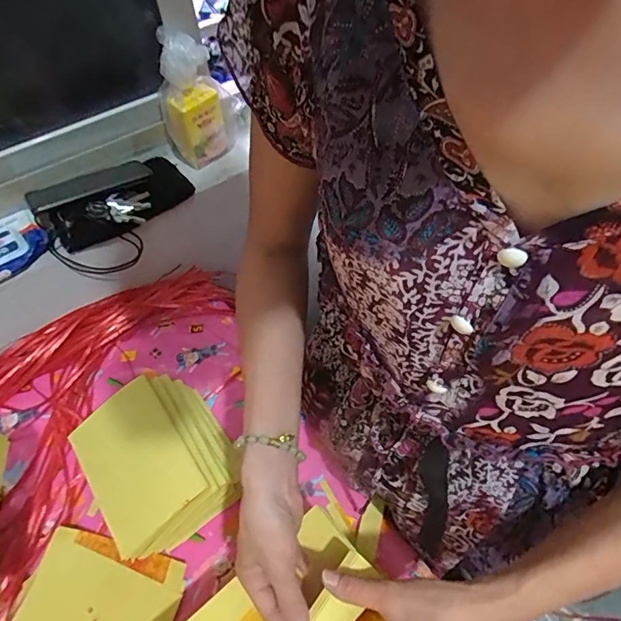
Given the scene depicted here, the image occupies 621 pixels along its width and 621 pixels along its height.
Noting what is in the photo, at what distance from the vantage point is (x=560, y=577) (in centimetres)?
31.9

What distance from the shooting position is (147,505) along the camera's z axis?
0.465 meters

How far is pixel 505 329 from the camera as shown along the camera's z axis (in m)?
0.231

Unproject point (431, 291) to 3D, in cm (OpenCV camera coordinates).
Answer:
(6.6, -1.0, 25.0)

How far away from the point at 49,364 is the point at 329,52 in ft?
2.041

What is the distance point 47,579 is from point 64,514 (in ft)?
0.228

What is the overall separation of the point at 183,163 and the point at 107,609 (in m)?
0.589

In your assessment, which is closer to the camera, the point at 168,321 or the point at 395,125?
the point at 395,125

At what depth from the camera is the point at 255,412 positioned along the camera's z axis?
403 mm

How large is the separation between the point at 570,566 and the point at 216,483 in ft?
1.077

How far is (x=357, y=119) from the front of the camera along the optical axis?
0.754ft

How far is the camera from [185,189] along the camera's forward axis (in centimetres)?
67.4

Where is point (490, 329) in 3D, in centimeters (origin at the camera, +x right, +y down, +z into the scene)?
(9.3, 1.0, 23.6)

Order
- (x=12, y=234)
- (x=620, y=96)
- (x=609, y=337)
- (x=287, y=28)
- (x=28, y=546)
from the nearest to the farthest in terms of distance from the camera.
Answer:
(x=620, y=96) → (x=609, y=337) → (x=287, y=28) → (x=28, y=546) → (x=12, y=234)

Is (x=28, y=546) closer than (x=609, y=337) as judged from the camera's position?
No

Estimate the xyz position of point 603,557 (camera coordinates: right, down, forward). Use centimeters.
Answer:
(20.1, 16.9, 31.4)

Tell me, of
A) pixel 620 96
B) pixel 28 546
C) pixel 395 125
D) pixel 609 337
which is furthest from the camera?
pixel 28 546

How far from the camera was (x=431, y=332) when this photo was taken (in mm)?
269

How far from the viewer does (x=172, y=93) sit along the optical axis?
63.5 cm

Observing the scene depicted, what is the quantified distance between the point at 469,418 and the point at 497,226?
0.429 feet

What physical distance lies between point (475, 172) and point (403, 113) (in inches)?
1.84

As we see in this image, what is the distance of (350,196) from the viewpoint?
25.0 cm
